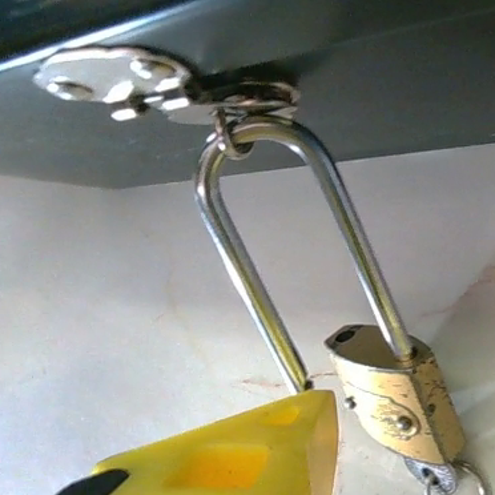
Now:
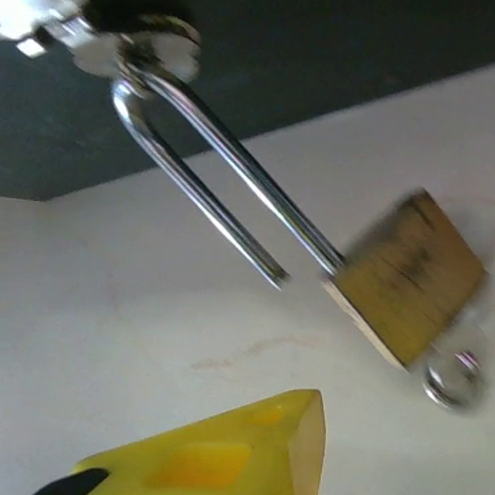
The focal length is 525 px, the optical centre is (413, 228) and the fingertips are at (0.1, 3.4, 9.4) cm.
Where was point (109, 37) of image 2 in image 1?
[209, 105]
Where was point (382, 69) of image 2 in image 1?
[486, 126]
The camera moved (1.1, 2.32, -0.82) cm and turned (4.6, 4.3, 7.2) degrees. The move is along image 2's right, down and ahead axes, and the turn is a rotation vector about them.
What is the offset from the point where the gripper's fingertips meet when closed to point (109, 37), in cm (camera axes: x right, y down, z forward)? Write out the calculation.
Same point in image 1: (209, 105)
Lens distortion: small
Without the rotation = (209, 105) rotated by (-4.6, -4.3, -7.2) degrees = (154, 175)
Disparity in y = 175 - 37 = 138 px
Pixels from centre = 175 - 228 = -53 px
Depth = (focal length * move down - pixels from centre * move ahead) / disparity = (525 * 2.32 - (-53) * (-0.82)) / 138 = (1218 - 43.46) / 138 = 1174.54 / 138 = 8.5 cm
Right of the camera = (x - centre x) * depth / focal length = (109 - 413) * 8.5 / 525 = -4.9 cm
Down from the camera = (y - centre y) * depth / focal length = (37 - 228) * 8.5 / 525 = -3.1 cm
From the fingertips = (right, down, depth) - fingertips = (-4.9, -3.1, 8.5) - (0.1, 3.4, 9.4) = (-5.0, -6.5, -0.9) cm
Between the fingers? no
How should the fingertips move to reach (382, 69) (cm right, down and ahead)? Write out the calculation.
Same point in image 1: (486, 126)
Lens distortion: small
Without the rotation = (486, 126) rotated by (-4.6, -4.3, -7.2) degrees = (435, 164)
Disparity in y = 164 - 69 = 95 px
Pixels from centre = 164 - 228 = -64 px
Depth = (focal length * move down - pixels from centre * move ahead) / disparity = (525 * 2.32 - (-64) * (-0.82)) / 95 = (1218 - 52.48) / 95 = 1165.52 / 95 = 12.3 cm
Right of the camera = (x - centre x) * depth / focal length = (382 - 413) * 12.3 / 525 = -0.7 cm
Down from the camera = (y - centre y) * depth / focal length = (69 - 228) * 12.3 / 525 = -3.7 cm
From the fingertips = (right, down, depth) - fingertips = (-0.7, -3.7, 12.3) - (0.1, 3.4, 9.4) = (-0.8, -7.1, 2.9) cm
Between the fingers? no
